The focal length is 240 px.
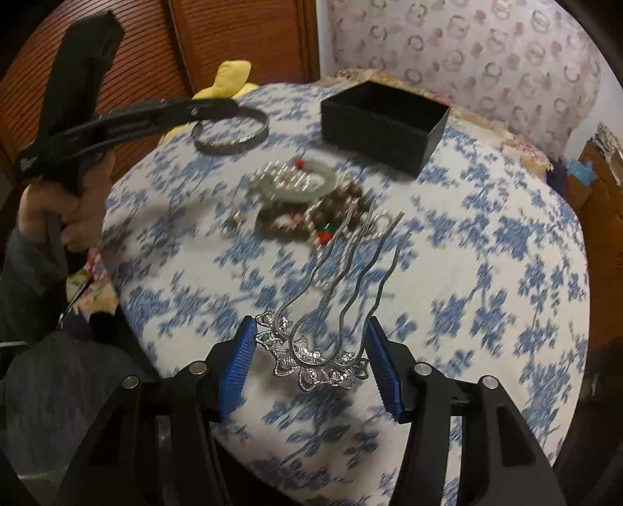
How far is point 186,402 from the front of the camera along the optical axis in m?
0.058

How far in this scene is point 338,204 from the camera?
19.4cm

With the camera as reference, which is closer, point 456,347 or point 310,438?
point 310,438

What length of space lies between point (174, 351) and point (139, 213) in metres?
0.192

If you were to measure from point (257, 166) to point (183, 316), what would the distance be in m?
0.183

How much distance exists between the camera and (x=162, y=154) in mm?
313

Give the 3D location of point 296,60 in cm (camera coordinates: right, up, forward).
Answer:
(-7.3, 109.9, 95.9)

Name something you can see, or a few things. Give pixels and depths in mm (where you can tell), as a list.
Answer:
- blue-flowered bed [486,273]: 172 mm
- silver bangle [249,134]
- open black box [389,117]
- jade bangle [312,183]
- silver hair comb [315,354]: 131 mm

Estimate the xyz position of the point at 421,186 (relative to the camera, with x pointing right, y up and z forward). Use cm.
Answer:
(11.9, 8.1, 22.7)

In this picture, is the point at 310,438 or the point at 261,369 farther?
the point at 261,369

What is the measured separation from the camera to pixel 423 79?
4.532 ft

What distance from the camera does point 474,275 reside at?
0.565 ft

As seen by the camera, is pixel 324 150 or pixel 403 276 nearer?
pixel 403 276

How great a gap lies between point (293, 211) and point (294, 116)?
21.2 centimetres

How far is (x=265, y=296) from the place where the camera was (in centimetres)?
17.8

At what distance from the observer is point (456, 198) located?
0.217 meters

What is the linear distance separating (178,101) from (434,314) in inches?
9.58

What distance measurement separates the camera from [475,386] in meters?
0.064
